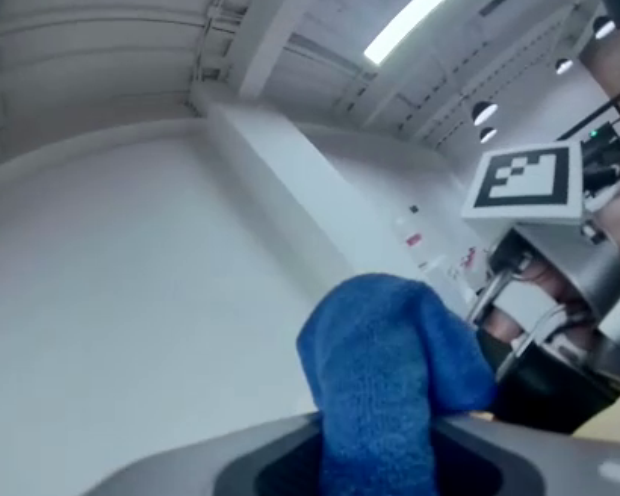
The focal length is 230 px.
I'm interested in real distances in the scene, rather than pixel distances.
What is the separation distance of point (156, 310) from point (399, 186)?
2751mm

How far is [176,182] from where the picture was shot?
1.191 meters

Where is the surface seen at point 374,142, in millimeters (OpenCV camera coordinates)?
(862, -1548, 3159)

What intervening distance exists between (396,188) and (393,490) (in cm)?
290.0

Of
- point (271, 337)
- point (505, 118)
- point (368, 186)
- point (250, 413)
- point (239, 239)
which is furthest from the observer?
point (505, 118)

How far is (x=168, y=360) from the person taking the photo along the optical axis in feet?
2.365

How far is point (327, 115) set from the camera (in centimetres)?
273.4

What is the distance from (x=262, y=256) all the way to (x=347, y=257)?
426 mm

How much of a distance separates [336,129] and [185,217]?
2060mm

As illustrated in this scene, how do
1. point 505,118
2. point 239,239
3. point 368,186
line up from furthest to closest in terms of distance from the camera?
point 505,118, point 368,186, point 239,239

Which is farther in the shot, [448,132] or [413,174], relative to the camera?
[448,132]

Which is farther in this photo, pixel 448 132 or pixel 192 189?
pixel 448 132

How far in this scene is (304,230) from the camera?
1.214 meters

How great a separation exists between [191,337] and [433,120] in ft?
16.050

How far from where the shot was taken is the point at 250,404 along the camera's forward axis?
2.422 feet

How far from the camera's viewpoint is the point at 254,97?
5.511ft

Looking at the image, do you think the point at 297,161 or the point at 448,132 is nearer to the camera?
the point at 297,161

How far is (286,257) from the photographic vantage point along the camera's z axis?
4.075ft

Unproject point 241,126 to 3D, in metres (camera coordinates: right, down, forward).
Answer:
(-0.426, -0.734, 1.362)

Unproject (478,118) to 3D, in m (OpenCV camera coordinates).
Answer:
(2.774, -2.474, 3.194)

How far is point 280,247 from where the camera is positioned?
1263mm

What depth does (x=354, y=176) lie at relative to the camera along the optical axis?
2.301m

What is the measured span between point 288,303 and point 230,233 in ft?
1.485
